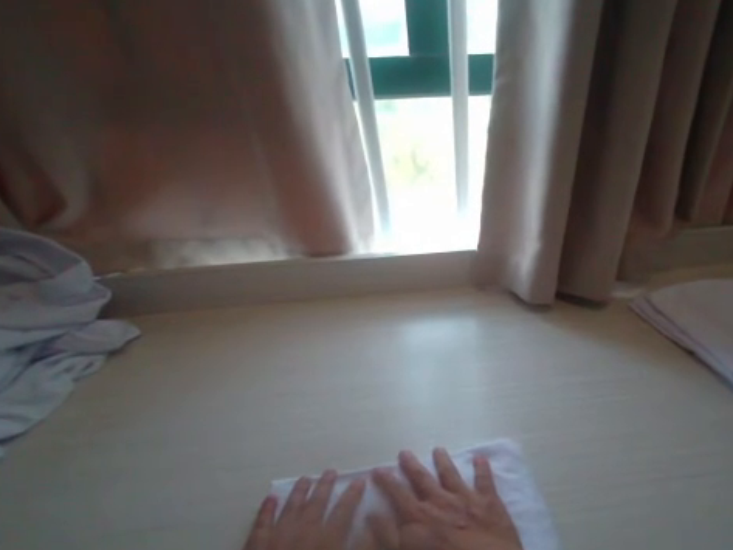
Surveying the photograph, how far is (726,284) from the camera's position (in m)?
0.652

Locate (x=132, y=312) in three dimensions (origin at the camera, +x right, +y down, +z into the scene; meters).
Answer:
(-0.356, 0.081, 0.841)

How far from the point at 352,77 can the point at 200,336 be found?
547 mm

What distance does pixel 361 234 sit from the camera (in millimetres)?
799

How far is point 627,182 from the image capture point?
58.1 centimetres

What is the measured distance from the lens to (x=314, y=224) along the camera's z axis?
76.0 centimetres

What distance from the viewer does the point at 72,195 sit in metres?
0.773

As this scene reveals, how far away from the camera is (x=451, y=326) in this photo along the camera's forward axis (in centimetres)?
76.3

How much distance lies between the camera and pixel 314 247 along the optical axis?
79.7 centimetres

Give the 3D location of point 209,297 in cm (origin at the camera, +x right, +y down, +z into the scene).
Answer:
(-24.2, 4.9, 84.0)

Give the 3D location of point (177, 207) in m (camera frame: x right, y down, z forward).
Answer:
(-0.268, -0.128, 0.789)

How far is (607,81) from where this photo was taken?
51.3cm

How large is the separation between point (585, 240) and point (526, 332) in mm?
203

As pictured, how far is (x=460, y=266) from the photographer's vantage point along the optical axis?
804mm
